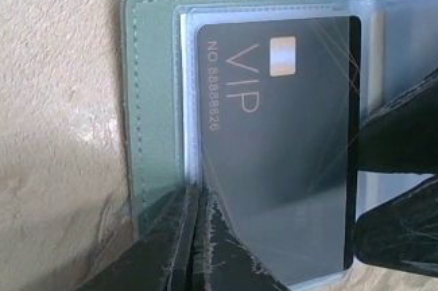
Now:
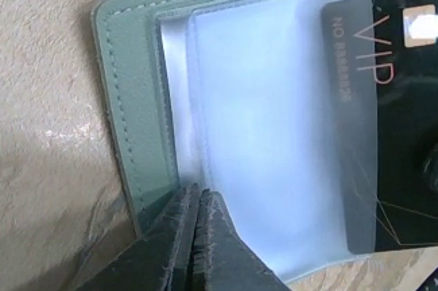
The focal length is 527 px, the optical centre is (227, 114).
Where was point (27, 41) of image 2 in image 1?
[25, 57]
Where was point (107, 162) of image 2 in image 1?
[112, 168]
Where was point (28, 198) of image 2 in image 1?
[36, 206]
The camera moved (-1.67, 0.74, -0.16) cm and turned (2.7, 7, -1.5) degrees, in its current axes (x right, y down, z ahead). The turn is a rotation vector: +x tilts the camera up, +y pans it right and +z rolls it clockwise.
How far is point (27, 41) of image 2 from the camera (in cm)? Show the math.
In image 1: (25, 57)
Lens distortion: small
With the camera's turn undone = (25, 57) rotated by (-2.7, -7, 1.5) degrees = (-50, 73)
Disparity in x = -50 - 27 = -77 px
Pixels from centre = -50 - 227 = -277 px
Depth = (focal length * move right - pixels from centre * move ahead) / disparity = (527 * (-1.67) - (-277) * (-0.16)) / (-77) = (-880.09 - 44.32) / (-77) = -924.41 / (-77) = 12.0 cm
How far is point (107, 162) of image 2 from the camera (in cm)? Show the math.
In image 1: (112, 168)
Lens distortion: small
With the camera's turn undone = (112, 168) rotated by (-2.7, -7, 1.5) degrees = (40, 192)
Disparity in x = 40 - 107 = -67 px
Pixels from centre = 40 - 227 = -187 px
Depth = (focal length * move right - pixels from centre * move ahead) / disparity = (527 * (-1.67) - (-187) * (-0.16)) / (-67) = (-880.09 - 29.92) / (-67) = -910.01 / (-67) = 13.6 cm
